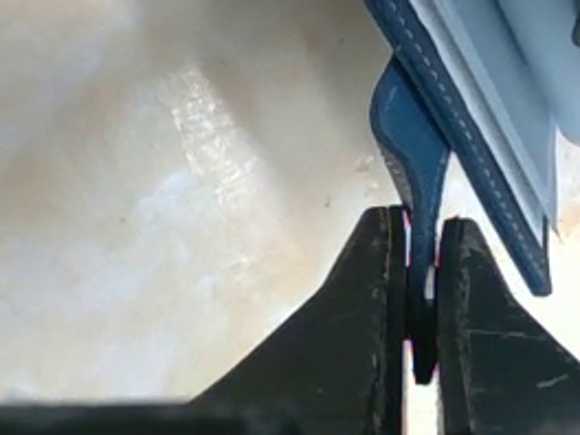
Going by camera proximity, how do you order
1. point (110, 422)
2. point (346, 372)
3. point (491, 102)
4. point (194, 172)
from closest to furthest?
point (110, 422) < point (346, 372) < point (491, 102) < point (194, 172)

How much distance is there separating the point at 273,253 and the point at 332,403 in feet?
0.45

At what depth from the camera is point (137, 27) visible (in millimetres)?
183

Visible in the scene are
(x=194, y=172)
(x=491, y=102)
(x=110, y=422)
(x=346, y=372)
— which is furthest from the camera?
(x=194, y=172)

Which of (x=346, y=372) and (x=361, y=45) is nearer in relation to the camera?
(x=346, y=372)

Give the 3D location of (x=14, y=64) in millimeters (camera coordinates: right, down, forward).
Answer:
(-48, -27, 173)

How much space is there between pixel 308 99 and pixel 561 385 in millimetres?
135

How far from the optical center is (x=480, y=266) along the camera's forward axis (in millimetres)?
115

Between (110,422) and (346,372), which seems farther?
(346,372)

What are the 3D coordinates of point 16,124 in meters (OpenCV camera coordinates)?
(-0.048, -0.017, 0.177)

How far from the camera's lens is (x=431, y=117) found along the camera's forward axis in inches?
6.29

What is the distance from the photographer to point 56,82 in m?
0.18

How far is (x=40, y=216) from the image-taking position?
0.18 meters

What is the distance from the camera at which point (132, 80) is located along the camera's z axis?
0.19m

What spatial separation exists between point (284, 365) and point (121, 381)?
0.401 feet

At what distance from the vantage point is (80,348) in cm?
19.7

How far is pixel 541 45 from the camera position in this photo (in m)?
0.17

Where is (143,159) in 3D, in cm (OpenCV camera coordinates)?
(-2.8, -1.2, 19.2)

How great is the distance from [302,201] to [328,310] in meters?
0.11

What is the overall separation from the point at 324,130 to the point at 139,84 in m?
0.04

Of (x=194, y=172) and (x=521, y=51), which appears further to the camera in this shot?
(x=194, y=172)

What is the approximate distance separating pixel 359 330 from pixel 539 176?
0.10 m

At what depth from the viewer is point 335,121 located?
21.4cm
